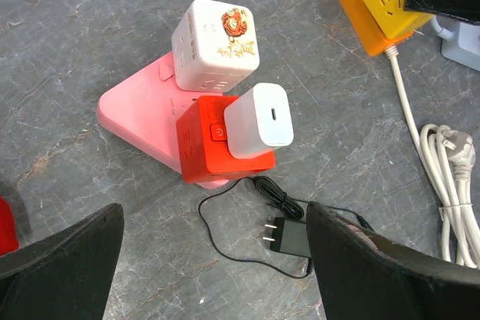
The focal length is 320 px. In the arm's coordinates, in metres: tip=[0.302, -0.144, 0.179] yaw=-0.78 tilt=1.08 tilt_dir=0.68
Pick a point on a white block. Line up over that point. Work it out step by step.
White block: at (213, 37)
Spot straight below the gripper: (181, 221)
Gap right in the picture ≈ 0.014 m
Gap up in the picture ≈ 0.138 m
Picture right, in the arm's axes = (cos(yaw), sin(yaw)) = (cos(-0.78), sin(-0.78)) = (0.711, -0.703)
Picture up, in the arm's axes = (-sin(yaw), cos(yaw)) = (0.703, 0.711)
Move = gap right × picture right + gap up × picture up = 0.014 × (0.711, -0.703) + 0.138 × (0.703, 0.711) = (0.107, 0.088) m
New position = tip + move = (0.302, -0.144) + (0.107, 0.088) = (0.409, -0.056) m
Length of the move = √(0.107² + 0.088²) = 0.139 m
Lined up already (within 0.02 m)? 0.139 ≥ 0.02, so no
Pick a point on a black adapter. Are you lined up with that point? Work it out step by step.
Black adapter: at (288, 237)
Spot straight below the gripper: (181, 221)
Gap right in the picture ≈ 0.102 m
Gap up in the picture ≈ -0.016 m
Picture right, in the arm's axes = (cos(yaw), sin(yaw)) = (cos(-0.78), sin(-0.78)) = (0.711, -0.703)
Picture up, in the arm's axes = (-sin(yaw), cos(yaw)) = (0.703, 0.711)
Move = gap right × picture right + gap up × picture up = 0.102 × (0.711, -0.703) + (-0.016) × (0.703, 0.711) = (0.061, -0.083) m
New position = tip + move = (0.302, -0.144) + (0.061, -0.083) = (0.363, -0.227) m
Length of the move = √(0.061² + (-0.083)²) = 0.103 m
Lined up (within 0.02 m)? 0.103 ≥ 0.02, so no
